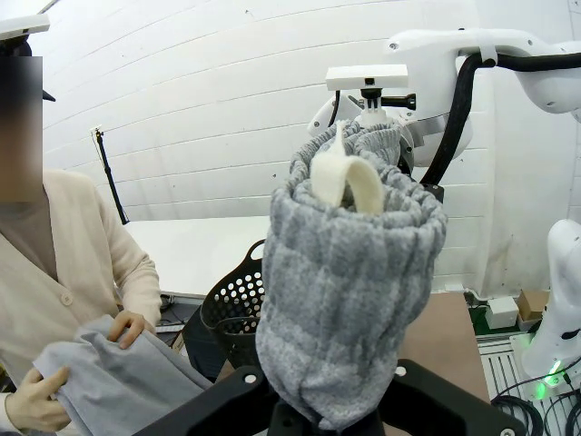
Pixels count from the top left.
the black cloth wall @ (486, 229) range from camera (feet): No black cloth wall in this image
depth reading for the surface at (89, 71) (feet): 5.8
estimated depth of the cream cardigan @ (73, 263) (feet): 1.5
